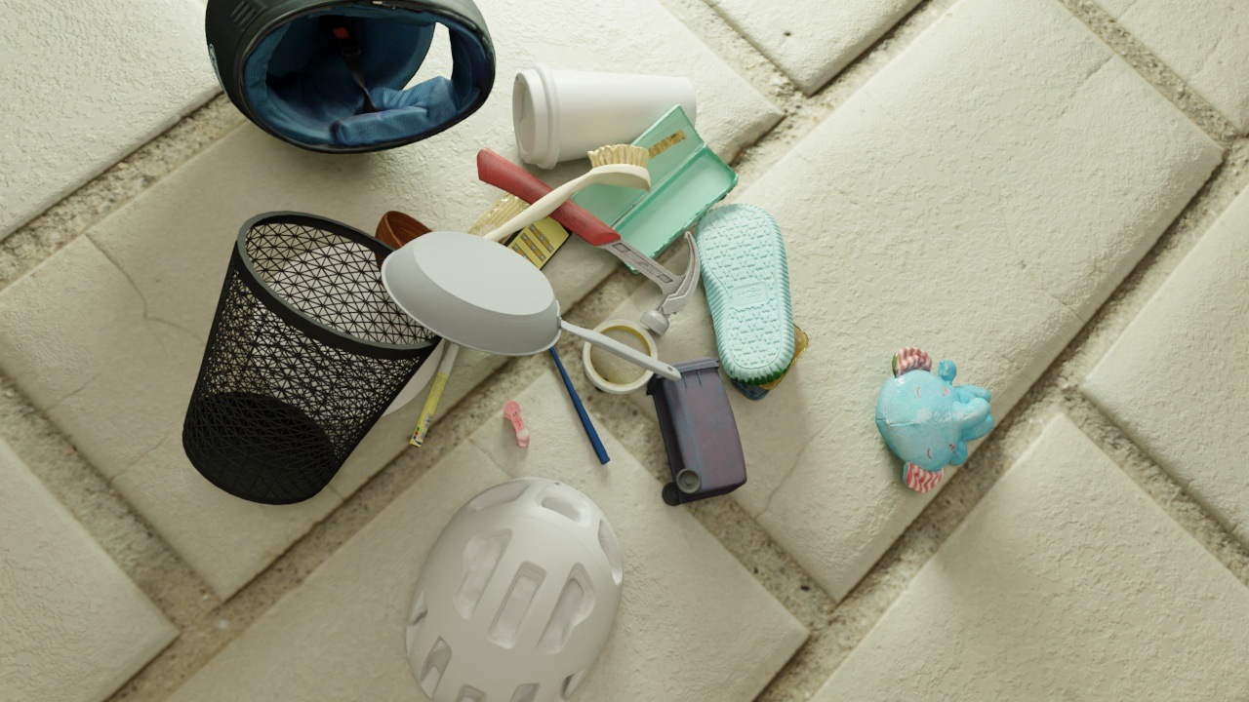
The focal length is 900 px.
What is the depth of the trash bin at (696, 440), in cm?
107.6
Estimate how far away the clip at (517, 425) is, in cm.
107.6
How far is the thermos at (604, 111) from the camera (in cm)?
116.1
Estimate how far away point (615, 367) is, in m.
1.115
